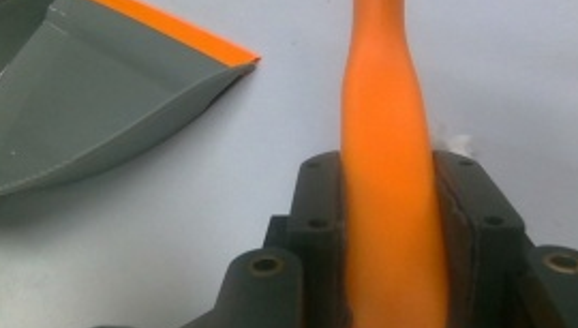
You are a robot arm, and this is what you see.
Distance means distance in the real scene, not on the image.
Distance between the point at column 65, row 43 and the point at column 133, row 200 please
No need to be exact. Write numbers in words. -> Fourteen centimetres.
What distance is the point at column 516, row 277 from the camera at? No need to be exact. Write numbers in words. -> Seven centimetres.
The point at column 491, row 311 is how far from the camera? No need to be exact. Write numbers in words. -> Seven centimetres.
How far does the point at column 178, row 292 lie from the point of view of this shot? No need to be exact. Write numbers in words. -> Nineteen centimetres.
How distant is the point at column 37, row 320 from the point at column 491, row 311? No need to be exact. Write numbers in words. -> Twenty centimetres.
Can you tell me which is farther away, the point at column 65, row 43 or the point at column 133, row 200? -> The point at column 65, row 43.
